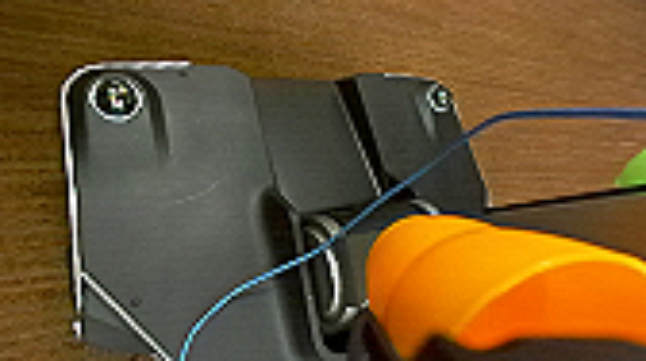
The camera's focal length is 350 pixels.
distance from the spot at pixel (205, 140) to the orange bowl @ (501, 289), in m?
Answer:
That's roughly 0.408 meters.
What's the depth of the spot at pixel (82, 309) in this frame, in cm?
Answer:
That's 34.9 centimeters.
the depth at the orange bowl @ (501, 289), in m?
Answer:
It's roughly 0.108 meters from the lens.
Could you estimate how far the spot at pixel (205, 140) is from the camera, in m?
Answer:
Depth: 0.449 meters.
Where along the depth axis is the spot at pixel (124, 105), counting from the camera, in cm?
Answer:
40.9 centimeters or so.
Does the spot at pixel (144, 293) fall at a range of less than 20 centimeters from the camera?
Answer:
No.
